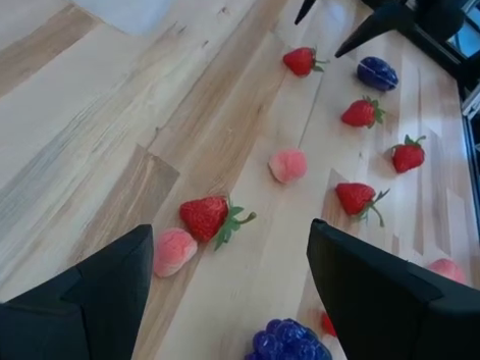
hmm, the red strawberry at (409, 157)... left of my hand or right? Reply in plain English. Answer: With the gripper as reference, the red strawberry at (409, 157) sits to the right.
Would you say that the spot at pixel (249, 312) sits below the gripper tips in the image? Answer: Yes.
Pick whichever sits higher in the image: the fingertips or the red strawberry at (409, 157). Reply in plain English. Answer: In the image, the red strawberry at (409, 157) appears higher than the fingertips.
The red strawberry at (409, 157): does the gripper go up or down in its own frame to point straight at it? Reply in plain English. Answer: In the end effector's frame, pointing straight at the red strawberry at (409, 157) requires the gripper to move down.
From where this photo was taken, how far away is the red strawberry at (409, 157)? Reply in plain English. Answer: From where the picture was taken, the red strawberry at (409, 157) is about 0.385 metres away.
